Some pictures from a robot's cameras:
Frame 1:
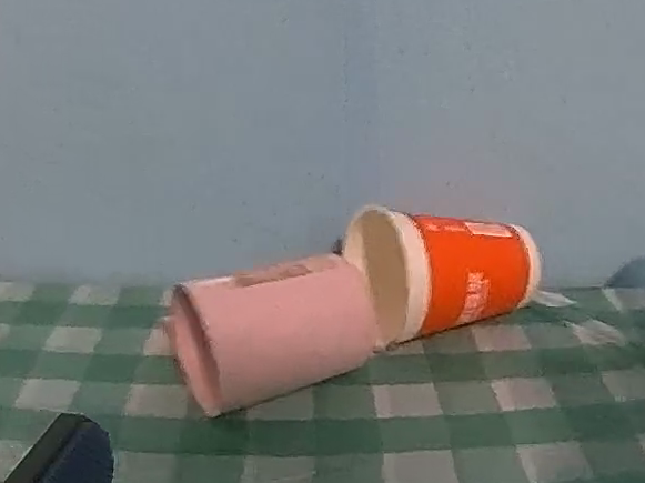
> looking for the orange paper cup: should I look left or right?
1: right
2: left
1
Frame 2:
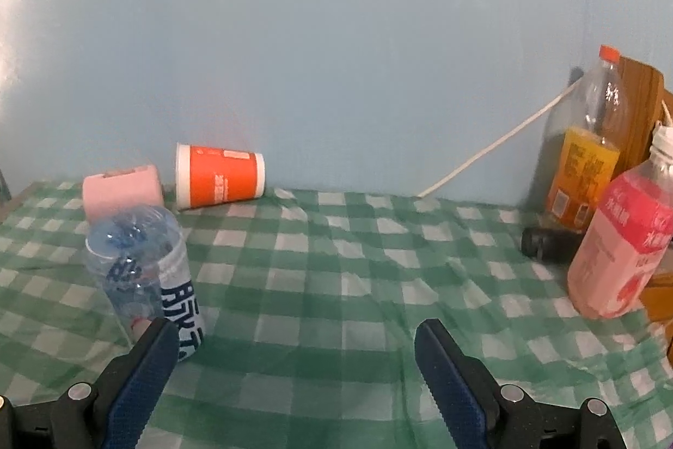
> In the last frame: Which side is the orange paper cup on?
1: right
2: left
2
